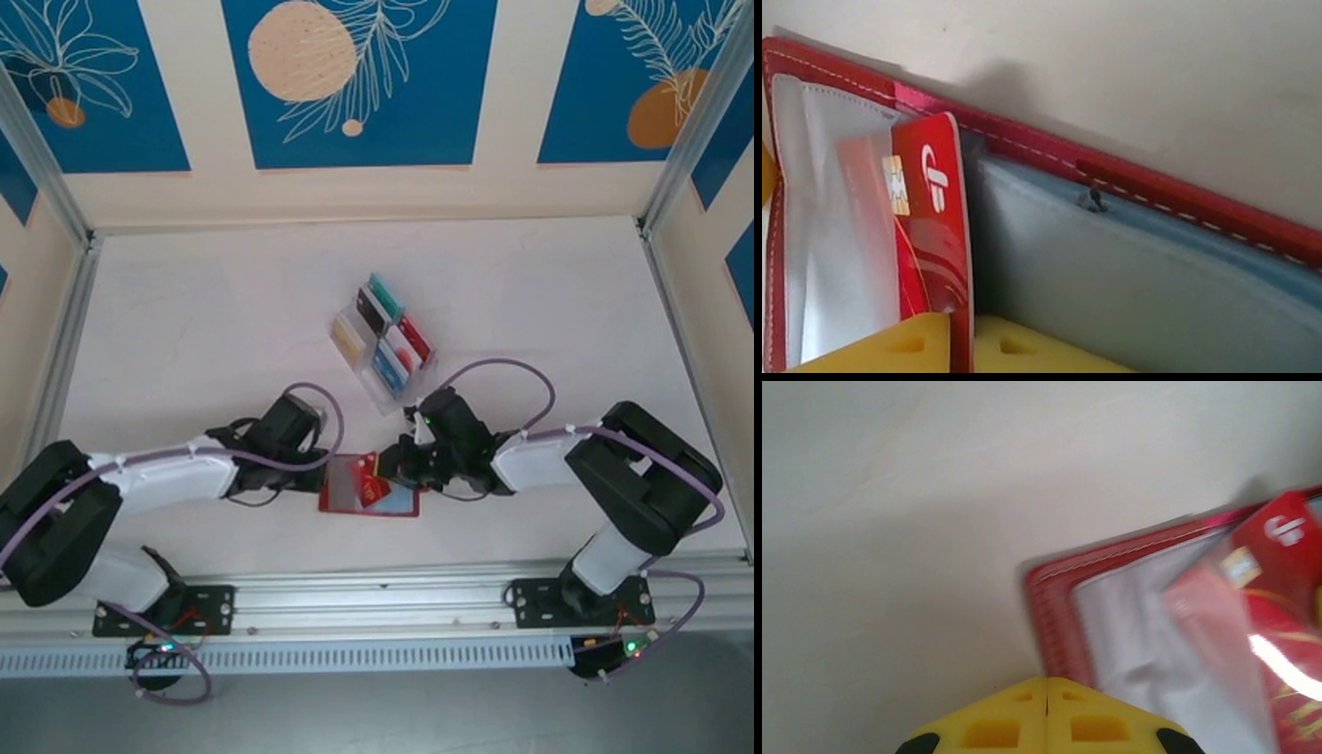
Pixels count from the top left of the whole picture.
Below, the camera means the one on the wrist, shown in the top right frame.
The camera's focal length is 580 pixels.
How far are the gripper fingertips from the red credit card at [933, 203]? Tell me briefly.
The distance from the fingertips to the red credit card at [933, 203] is 0.024 meters.
